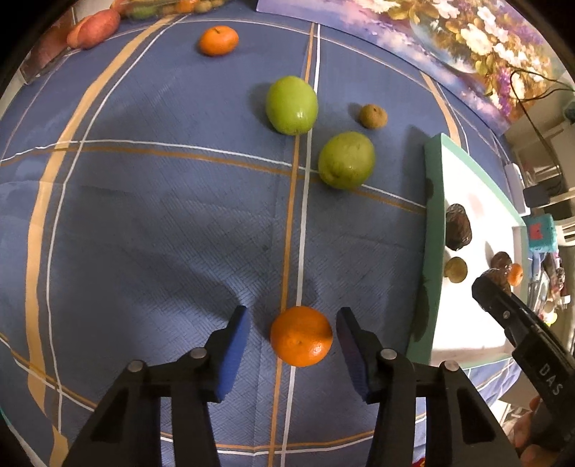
### In this picture, how far from the camera is the orange near column 302, row 336 in m? Answer in a sentence.
The camera is separated from the orange near column 302, row 336 by 0.110 meters.

### Distance of the brownish fruit near column 372, row 115 relative to the orange near column 302, row 336 in m? Answer in a sentence.
The distance of the orange near column 302, row 336 from the brownish fruit near column 372, row 115 is about 0.183 meters.

### check: width of the orange near column 302, row 336 < 0.05 meters?
Yep.

### What distance separates the brownish fruit near column 372, row 115 from the camera in m? Answer in a sentence.
The estimated depth of the brownish fruit near column 372, row 115 from the camera is 0.157 meters.

